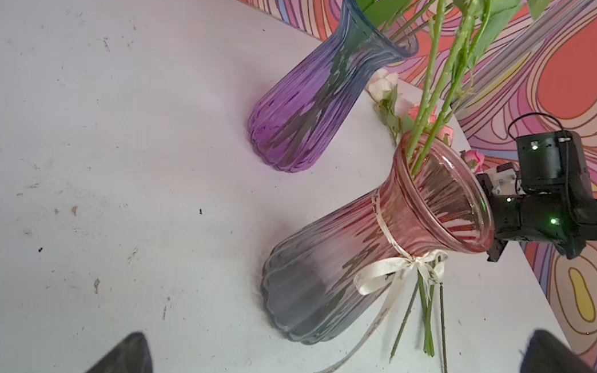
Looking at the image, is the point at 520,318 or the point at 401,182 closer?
the point at 401,182

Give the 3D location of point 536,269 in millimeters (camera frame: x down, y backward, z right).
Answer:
(167, -816, 523)

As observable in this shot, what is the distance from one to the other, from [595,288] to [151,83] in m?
0.848

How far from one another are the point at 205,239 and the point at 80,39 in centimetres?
25.3

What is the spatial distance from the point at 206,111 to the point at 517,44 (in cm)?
79.9

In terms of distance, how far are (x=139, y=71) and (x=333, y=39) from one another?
232 mm

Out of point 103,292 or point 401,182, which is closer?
point 401,182

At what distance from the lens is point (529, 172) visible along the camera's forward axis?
0.435 m

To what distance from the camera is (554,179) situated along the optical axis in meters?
0.416

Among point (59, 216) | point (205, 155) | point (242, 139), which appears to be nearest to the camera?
point (59, 216)

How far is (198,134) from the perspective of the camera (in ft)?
1.515

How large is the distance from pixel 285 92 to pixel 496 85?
0.733 meters

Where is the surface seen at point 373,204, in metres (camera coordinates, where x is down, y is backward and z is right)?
(0.012, -0.302, 0.061)

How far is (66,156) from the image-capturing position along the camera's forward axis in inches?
14.43

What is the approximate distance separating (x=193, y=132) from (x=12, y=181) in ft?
0.565

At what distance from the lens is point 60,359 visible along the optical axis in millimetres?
300

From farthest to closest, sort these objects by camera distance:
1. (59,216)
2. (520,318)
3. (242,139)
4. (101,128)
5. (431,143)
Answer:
(520,318), (242,139), (101,128), (59,216), (431,143)

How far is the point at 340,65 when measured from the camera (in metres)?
0.398

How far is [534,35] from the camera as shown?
845 millimetres

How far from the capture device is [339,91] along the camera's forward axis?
41.7 centimetres

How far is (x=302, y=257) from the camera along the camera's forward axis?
356 millimetres

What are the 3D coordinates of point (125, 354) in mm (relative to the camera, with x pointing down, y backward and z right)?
(35, -97, -38)

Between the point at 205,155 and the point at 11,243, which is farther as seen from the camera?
the point at 205,155
